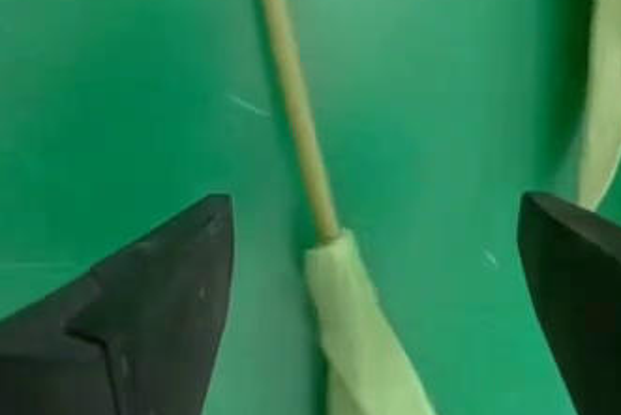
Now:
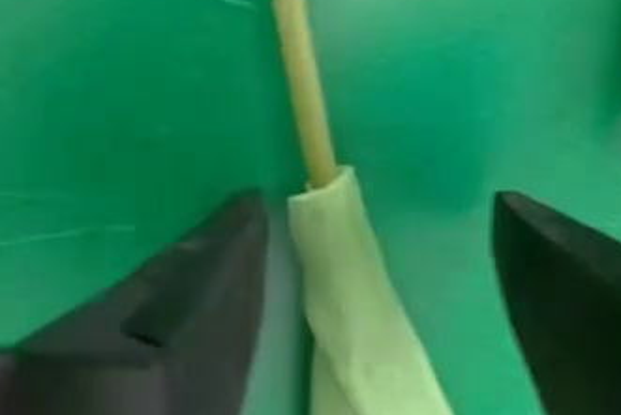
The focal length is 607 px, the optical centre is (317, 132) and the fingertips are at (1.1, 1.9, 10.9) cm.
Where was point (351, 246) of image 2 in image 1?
[355, 291]
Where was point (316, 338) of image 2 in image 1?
[330, 365]
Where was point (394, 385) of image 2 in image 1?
[395, 401]
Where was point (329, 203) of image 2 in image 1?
[336, 256]
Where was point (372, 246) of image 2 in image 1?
[371, 293]
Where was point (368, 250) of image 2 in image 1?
[368, 295]
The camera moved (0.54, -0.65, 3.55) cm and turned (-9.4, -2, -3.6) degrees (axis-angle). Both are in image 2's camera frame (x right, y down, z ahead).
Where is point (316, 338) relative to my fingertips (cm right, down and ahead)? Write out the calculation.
In image 1: (330, 365)
Lens distortion: small
Corrected for the turn = (330, 365) rotated by (9.4, 2, 3.6) degrees = (339, 258)
Shift in y = 258 - 338 = -80 px
Pixels from centre = 258 - 132 = 126 px
Depth = (focal length * move down - pixels from centre * move ahead) / shift = (607 * (-0.65) - 126 * 3.55) / (-80) = (-394.55 - 447.3) / (-80) = -841.85 / (-80) = 10.5 cm
Right of the camera = (x - centre x) * depth / focal length = (316 - 317) * 10.5 / 607 = 0.0 cm
Down from the camera = (y - centre y) * depth / focal length = (338 - 132) * 10.5 / 607 = 3.6 cm
Offset = (right, down, depth) - fingertips = (0.0, 3.6, 10.5) - (1.1, 1.9, 10.9) = (-1.1, 1.7, -0.4) cm
Would the fingertips close on that exact spot? maybe
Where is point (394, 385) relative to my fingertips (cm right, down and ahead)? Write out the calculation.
In image 1: (395, 401)
Lens distortion: small
Corrected for the turn = (395, 401) rotated by (9.4, 2, 3.6) degrees = (398, 295)
Shift in y = 295 - 385 = -90 px
Pixels from centre = 295 - 132 = 163 px
Depth = (focal length * move down - pixels from centre * move ahead) / shift = (607 * (-0.65) - 163 * 3.55) / (-90) = (-394.55 - 578.65) / (-90) = -973.2 / (-90) = 10.8 cm
Right of the camera = (x - centre x) * depth / focal length = (394 - 317) * 10.8 / 607 = 1.4 cm
Down from the camera = (y - centre y) * depth / focal length = (385 - 132) * 10.8 / 607 = 4.5 cm
Offset = (right, down, depth) - fingertips = (1.4, 4.5, 10.8) - (1.1, 1.9, 10.9) = (0.3, 2.6, -0.1) cm
Would the fingertips close on that exact spot? no
